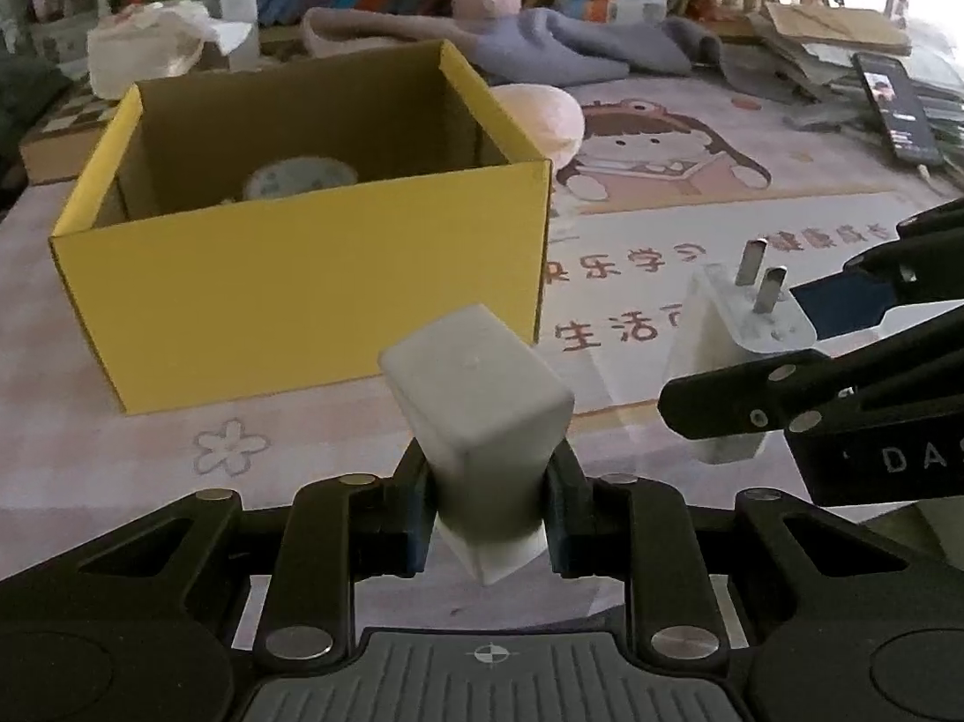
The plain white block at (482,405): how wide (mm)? I'd say 30 millimetres.
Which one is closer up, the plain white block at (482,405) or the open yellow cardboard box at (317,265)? Pretty sure it's the plain white block.
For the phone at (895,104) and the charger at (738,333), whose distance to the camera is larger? I'd go with the phone.
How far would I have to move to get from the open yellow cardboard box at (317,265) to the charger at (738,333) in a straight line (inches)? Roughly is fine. Approximately 8 inches.
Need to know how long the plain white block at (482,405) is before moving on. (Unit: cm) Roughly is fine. Somewhere around 6 centimetres.
